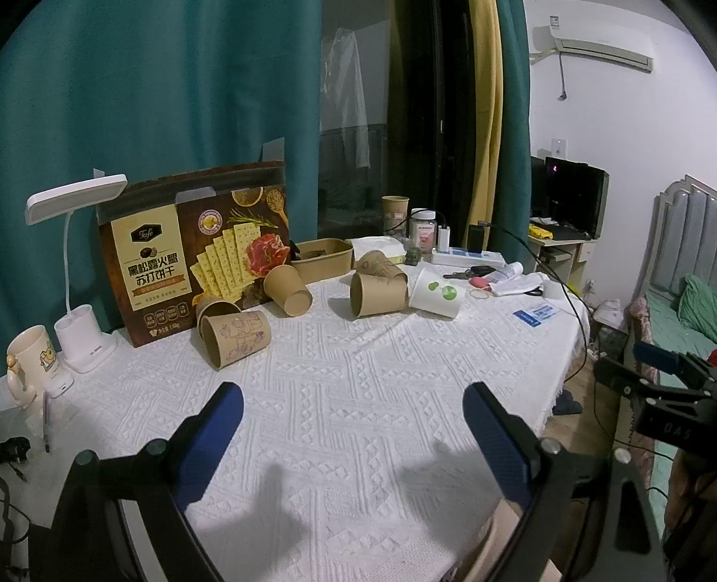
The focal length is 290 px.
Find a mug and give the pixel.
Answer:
(29, 365)

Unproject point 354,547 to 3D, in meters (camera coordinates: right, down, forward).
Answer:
(-0.002, 0.203, 0.163)

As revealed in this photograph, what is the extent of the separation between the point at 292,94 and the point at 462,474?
67.0 cm

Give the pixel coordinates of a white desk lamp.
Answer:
(83, 338)

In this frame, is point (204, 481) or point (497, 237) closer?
point (204, 481)

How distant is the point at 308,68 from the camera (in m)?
0.46

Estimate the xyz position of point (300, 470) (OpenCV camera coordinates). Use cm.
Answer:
(-5.5, 16.9, 23.3)

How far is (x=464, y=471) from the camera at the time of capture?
0.751 ft

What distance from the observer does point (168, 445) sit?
63 mm

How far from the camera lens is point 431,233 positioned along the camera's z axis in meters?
0.75

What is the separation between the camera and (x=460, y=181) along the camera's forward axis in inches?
44.61

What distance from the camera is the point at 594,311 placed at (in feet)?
5.36

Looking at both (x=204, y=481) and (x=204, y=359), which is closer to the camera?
(x=204, y=481)

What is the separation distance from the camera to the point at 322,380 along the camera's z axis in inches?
13.87

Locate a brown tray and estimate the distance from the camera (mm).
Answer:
(322, 259), 606 mm

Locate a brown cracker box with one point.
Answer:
[195, 251]

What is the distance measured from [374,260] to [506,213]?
0.83m

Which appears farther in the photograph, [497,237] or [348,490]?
[497,237]

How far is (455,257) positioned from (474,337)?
308mm

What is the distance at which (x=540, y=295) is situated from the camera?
0.56m

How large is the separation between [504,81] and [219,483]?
1.43m
